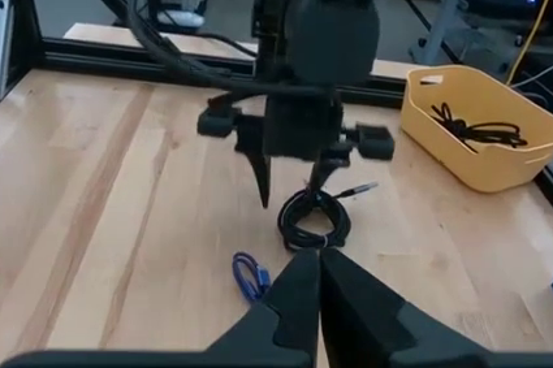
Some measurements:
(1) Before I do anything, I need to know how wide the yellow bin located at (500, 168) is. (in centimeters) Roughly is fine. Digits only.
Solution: 20
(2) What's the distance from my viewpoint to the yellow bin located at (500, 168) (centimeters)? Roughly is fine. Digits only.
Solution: 49
